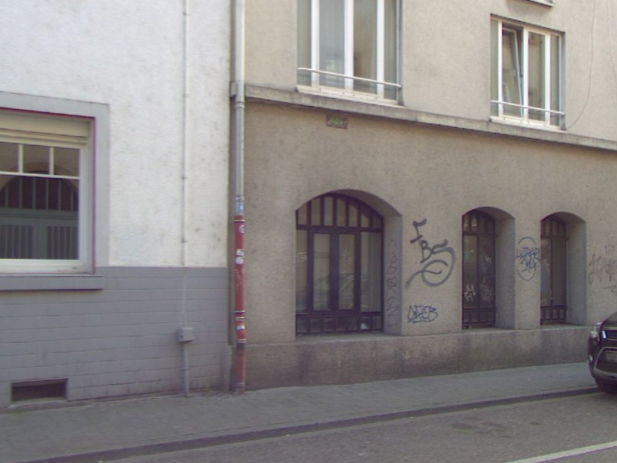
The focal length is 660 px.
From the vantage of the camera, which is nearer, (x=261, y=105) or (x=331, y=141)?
(x=261, y=105)

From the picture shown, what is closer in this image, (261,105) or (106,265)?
(106,265)

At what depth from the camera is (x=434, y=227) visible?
964 centimetres

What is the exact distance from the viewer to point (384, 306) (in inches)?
370

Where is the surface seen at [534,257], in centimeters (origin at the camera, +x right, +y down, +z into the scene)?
(354, 40, 1069)

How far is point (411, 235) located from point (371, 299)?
3.46 ft

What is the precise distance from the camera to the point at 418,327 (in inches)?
372

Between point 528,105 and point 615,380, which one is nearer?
point 615,380

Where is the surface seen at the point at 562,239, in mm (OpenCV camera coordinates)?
(4355, 137, 11702)

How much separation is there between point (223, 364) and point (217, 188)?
2012 mm

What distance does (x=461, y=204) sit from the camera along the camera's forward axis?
9.92 meters

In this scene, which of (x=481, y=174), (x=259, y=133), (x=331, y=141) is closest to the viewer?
(x=259, y=133)

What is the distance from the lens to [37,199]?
1455 cm

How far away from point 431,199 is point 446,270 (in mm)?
1024

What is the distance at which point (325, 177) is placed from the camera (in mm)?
8654

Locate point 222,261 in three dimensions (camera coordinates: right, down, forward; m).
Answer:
(-1.03, 0.35, 7.83)

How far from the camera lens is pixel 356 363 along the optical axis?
874cm

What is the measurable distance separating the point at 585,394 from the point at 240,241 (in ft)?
15.3

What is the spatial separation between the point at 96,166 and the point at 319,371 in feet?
12.1

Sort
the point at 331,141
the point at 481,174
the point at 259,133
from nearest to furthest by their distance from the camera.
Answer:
the point at 259,133 → the point at 331,141 → the point at 481,174

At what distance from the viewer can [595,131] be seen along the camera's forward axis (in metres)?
11.7

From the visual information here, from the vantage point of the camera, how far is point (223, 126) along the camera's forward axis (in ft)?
25.8

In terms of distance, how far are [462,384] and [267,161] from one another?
3.72 metres
